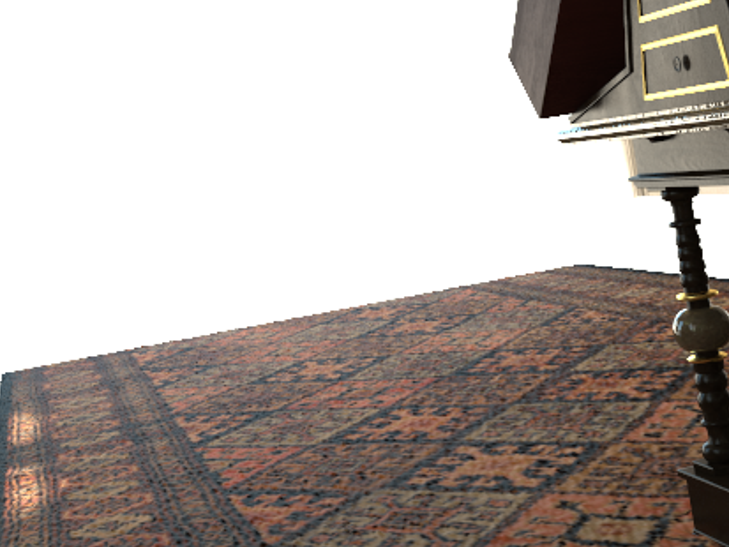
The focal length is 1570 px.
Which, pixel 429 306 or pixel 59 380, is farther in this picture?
pixel 429 306

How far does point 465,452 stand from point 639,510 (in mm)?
1321

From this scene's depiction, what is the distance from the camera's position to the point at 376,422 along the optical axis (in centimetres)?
698

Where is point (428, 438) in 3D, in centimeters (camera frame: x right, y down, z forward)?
(25, 67, 643)

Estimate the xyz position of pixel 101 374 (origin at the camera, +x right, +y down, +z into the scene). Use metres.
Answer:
(-1.78, 0.69, 10.49)

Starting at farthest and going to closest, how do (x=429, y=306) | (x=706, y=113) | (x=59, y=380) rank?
(x=429, y=306)
(x=59, y=380)
(x=706, y=113)

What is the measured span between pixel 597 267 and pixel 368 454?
6.10 metres

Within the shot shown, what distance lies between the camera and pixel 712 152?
12.9ft

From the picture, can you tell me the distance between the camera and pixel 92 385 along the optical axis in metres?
10.0

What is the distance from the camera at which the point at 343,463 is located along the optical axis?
6.20 metres

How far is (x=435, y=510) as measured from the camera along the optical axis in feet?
17.0

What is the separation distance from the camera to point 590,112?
14.2 feet

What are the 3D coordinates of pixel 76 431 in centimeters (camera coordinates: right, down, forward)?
(-151, 83, 816)

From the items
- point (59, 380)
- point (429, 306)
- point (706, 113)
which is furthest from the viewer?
point (429, 306)

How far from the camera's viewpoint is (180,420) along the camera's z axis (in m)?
7.93

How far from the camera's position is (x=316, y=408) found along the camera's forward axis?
7636 mm

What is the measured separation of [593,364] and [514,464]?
2023mm

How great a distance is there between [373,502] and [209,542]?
60 centimetres

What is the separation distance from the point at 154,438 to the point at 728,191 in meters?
11.6

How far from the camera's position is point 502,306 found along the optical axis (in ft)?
34.8

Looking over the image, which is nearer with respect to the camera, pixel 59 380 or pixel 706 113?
pixel 706 113

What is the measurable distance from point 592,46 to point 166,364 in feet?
21.7
